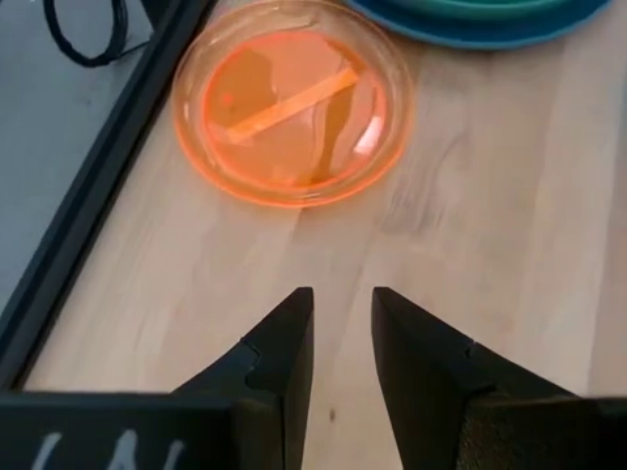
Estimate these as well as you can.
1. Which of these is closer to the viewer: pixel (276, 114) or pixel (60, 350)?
That's pixel (60, 350).
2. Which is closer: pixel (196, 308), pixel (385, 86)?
Going with pixel (196, 308).
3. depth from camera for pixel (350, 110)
About 28.8 cm from the camera.
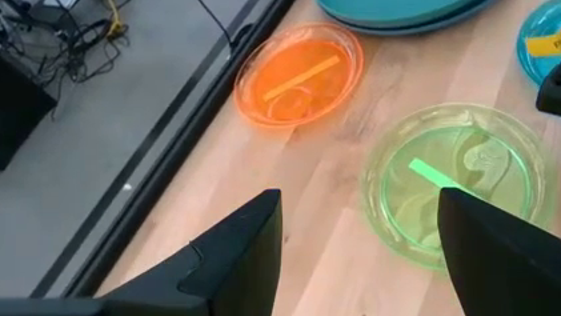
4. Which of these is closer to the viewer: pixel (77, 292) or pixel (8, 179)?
That's pixel (77, 292).
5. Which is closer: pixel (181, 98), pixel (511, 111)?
Going with pixel (511, 111).
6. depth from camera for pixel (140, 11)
About 253.4 cm from the camera.
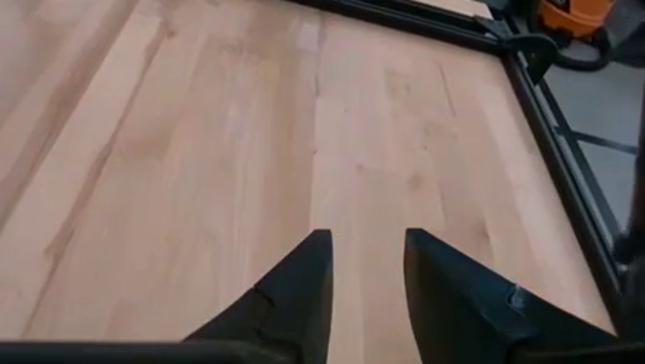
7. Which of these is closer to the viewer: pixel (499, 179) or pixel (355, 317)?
That's pixel (355, 317).
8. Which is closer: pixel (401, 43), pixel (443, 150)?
Going with pixel (443, 150).
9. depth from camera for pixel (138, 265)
About 35.3 cm from the camera.
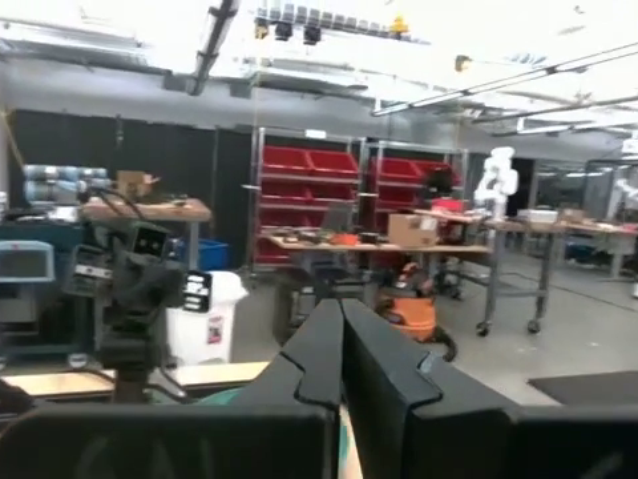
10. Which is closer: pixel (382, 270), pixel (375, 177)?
Going with pixel (382, 270).
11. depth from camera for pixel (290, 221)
About 427.6 cm from the camera.
